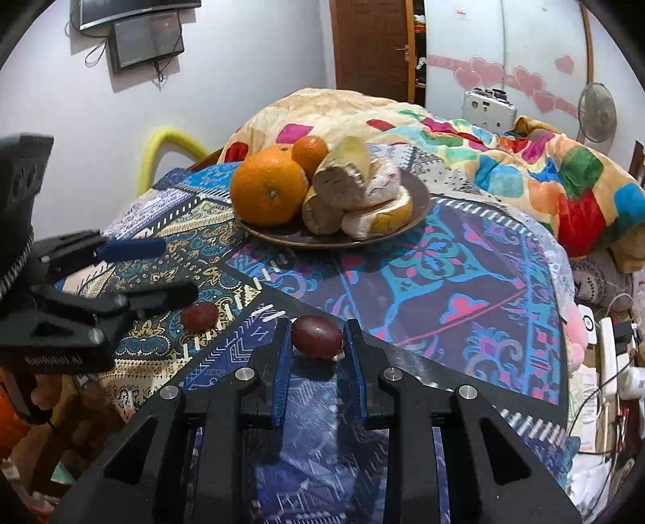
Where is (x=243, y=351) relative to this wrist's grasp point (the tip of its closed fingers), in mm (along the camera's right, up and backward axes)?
(-43, -12, -7)

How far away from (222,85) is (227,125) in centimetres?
29.3

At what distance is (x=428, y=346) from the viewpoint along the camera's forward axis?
13.1cm

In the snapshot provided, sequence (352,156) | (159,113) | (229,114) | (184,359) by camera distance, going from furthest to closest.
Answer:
(229,114) > (159,113) > (352,156) > (184,359)

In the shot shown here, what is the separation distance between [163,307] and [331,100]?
824 millimetres

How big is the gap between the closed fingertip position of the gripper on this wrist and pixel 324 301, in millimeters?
36

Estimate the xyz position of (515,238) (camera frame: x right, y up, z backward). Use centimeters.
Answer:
(20.5, 3.0, -19.3)

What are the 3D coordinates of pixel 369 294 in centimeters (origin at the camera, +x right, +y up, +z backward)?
(3.6, -1.8, -16.3)

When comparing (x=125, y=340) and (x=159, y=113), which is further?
(x=159, y=113)

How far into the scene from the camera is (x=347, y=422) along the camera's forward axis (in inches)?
4.11

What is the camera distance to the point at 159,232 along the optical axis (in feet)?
0.815

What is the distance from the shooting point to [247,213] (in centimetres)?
19.1

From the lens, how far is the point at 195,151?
1230mm

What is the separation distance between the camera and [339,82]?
218.2 centimetres

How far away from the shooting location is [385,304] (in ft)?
0.512

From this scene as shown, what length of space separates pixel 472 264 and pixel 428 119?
84.9cm

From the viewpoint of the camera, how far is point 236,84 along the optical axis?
1283mm

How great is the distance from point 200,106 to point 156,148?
15.46 inches

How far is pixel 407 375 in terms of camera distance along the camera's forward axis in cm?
7.3

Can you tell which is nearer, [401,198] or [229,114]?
[401,198]

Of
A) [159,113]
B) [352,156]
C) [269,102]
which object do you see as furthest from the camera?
[269,102]

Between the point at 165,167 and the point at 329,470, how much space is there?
145.8cm

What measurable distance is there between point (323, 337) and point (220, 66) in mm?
1747

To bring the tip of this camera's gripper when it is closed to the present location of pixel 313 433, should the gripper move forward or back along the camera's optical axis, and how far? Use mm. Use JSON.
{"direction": "back", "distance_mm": 29}

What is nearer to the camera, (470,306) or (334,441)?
(334,441)

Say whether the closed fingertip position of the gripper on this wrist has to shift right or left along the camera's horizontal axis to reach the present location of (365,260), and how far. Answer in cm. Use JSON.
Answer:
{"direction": "right", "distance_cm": 3.7}

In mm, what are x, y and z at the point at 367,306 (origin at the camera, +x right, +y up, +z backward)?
(34, -25, -156)
